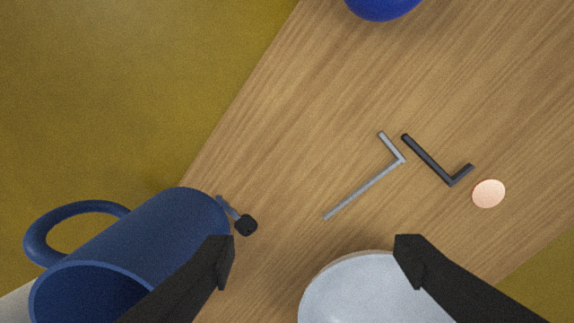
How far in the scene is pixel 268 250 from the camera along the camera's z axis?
22.9 centimetres

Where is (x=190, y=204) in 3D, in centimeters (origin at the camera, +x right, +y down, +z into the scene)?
(-7.7, 3.4, 19.3)

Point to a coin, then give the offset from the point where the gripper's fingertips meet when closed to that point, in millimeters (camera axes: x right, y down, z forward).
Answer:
(487, 193), offset (153, -11, 91)

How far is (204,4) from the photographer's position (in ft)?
0.586

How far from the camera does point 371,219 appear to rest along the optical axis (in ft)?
0.703

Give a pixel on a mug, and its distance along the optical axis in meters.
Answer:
(119, 248), 0.131 meters

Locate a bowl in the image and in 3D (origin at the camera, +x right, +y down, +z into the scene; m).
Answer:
[367,293], at (0.076, 0.126, 0.231)

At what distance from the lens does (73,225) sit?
0.779 feet

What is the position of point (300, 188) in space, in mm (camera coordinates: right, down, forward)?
(12, 24, 210)

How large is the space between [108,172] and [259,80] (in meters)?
0.162

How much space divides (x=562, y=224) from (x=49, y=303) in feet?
1.242

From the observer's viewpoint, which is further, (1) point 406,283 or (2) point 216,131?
(1) point 406,283

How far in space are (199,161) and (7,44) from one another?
17.7 centimetres

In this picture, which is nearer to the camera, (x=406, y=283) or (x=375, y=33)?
(x=375, y=33)

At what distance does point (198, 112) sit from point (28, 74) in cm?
14.4

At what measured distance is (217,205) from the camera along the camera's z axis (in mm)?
216

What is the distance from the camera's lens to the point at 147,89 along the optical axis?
198mm

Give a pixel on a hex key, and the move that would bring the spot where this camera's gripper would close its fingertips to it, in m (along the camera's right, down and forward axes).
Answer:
(374, 178), offset (0.060, -0.024, 0.090)

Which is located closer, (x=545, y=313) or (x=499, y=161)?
(x=499, y=161)

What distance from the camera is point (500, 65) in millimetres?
176

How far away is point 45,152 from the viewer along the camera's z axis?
0.218m
